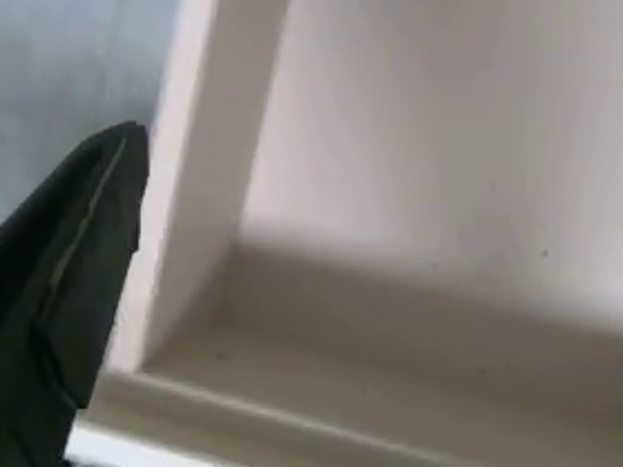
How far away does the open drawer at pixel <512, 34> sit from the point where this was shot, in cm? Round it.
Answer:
Looks like 46 cm.
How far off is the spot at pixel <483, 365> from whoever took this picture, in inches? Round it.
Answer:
Close to 20 in.
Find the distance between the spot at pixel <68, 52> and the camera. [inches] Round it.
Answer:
Roughly 36 in from the viewpoint.
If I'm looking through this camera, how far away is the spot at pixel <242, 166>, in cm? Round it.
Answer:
Its depth is about 50 cm.
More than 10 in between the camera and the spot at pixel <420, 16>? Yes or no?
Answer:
Yes
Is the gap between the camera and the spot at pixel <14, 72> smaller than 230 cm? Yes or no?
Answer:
Yes
